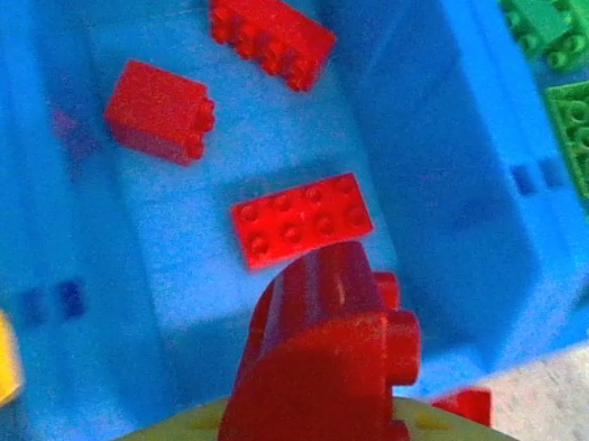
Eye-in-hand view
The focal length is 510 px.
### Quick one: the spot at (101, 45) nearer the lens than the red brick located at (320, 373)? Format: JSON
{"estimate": false}

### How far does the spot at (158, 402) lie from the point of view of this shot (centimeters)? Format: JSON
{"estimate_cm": 18.6}

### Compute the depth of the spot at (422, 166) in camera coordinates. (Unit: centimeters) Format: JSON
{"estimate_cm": 21.3}

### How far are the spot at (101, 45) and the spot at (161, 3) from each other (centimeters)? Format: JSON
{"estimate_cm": 3.8}

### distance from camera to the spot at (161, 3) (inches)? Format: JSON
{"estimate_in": 10.6}

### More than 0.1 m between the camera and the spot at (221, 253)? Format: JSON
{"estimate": true}

